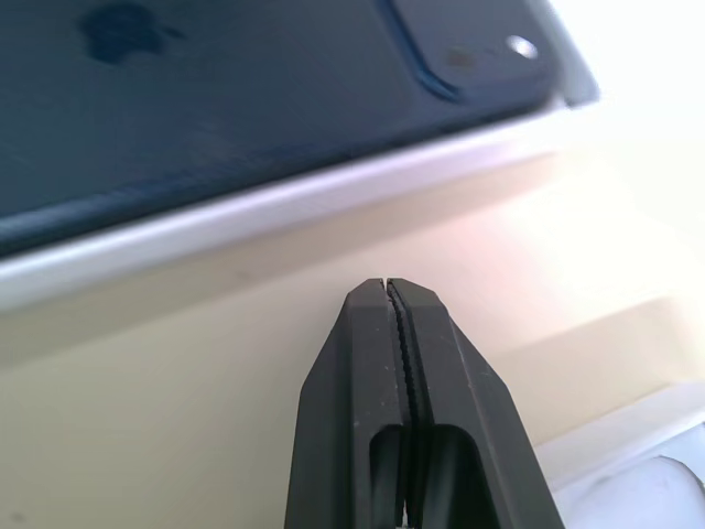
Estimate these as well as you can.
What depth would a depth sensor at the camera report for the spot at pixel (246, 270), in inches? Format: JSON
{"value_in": 3.8}
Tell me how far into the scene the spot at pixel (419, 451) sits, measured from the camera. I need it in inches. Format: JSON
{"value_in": 2.4}
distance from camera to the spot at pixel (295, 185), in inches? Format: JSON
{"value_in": 3.5}
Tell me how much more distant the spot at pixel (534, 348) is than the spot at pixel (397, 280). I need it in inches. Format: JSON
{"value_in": 0.8}
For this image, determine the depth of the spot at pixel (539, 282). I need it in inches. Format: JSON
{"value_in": 4.5}
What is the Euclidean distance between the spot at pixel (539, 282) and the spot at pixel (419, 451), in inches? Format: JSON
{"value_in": 2.8}
